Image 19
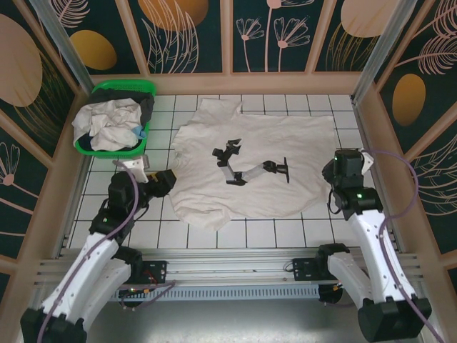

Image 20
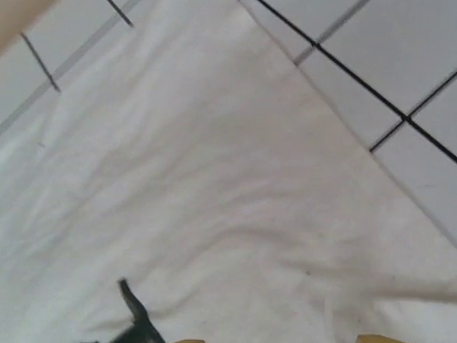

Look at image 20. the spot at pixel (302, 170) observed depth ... 313 mm
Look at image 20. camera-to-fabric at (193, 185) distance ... 348 mm
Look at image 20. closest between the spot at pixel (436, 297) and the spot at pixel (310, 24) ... the spot at pixel (436, 297)
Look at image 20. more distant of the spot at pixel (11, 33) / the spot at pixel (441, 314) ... the spot at pixel (11, 33)
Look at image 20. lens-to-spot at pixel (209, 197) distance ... 338 mm
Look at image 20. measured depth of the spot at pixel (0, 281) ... 401 mm
